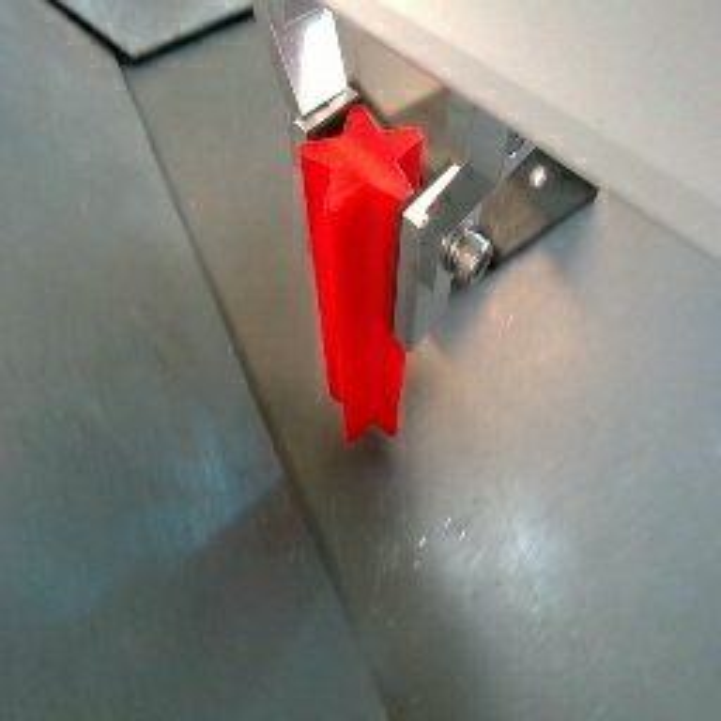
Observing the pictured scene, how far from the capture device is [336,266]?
4.73 inches

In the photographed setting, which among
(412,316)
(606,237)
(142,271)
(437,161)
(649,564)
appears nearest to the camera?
(412,316)

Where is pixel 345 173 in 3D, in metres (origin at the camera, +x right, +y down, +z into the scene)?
(-0.002, -0.037, 0.117)

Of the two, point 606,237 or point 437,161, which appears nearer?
point 606,237

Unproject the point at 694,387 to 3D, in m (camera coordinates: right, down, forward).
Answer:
(0.165, 0.010, 0.210)

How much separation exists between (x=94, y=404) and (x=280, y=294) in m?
0.116

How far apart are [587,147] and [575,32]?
1.3cm

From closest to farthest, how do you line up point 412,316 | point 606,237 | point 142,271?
point 412,316 < point 142,271 < point 606,237

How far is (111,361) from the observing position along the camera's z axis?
169 millimetres

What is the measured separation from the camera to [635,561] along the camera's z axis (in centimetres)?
17.8

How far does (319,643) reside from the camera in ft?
0.498

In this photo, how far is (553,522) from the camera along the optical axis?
18.7cm

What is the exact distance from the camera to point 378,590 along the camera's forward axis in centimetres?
18.0

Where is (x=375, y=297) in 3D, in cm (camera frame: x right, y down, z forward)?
(0.7, -1.4, 13.3)

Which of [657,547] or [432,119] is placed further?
[432,119]

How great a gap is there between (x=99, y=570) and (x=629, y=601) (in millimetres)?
189

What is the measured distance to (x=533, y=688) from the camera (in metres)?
0.162

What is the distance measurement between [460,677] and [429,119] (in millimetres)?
252

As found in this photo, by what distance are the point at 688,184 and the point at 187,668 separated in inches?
5.46

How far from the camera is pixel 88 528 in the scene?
128 mm

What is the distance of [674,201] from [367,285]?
78 millimetres

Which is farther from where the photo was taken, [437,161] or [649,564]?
[437,161]

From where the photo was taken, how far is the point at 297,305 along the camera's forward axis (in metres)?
0.246
